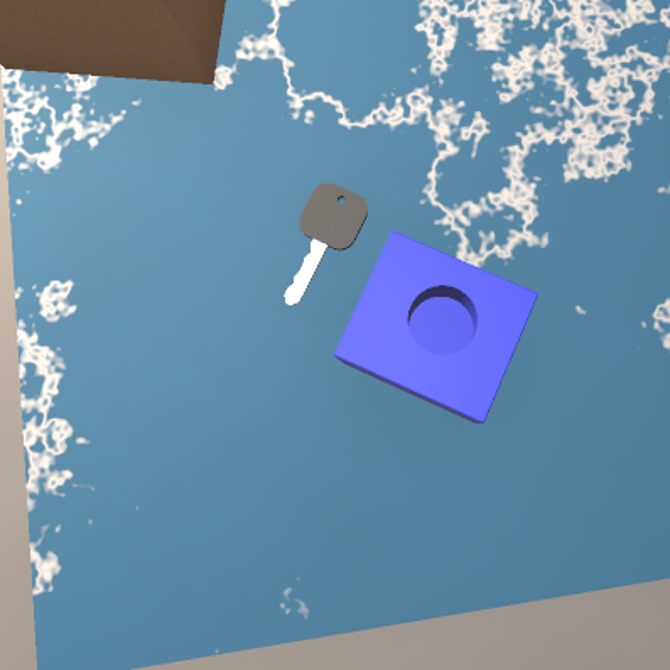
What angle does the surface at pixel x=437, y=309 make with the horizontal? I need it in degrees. 0 degrees.
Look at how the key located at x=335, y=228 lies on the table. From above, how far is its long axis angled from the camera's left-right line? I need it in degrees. 64 degrees.
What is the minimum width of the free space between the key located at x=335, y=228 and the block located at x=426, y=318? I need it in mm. 19 mm.
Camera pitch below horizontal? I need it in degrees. 80 degrees.
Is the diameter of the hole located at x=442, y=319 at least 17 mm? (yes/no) Yes.
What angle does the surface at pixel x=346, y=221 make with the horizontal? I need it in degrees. 0 degrees.
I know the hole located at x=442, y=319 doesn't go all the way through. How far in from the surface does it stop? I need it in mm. 27 mm.
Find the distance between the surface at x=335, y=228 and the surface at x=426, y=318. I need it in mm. 61 mm.
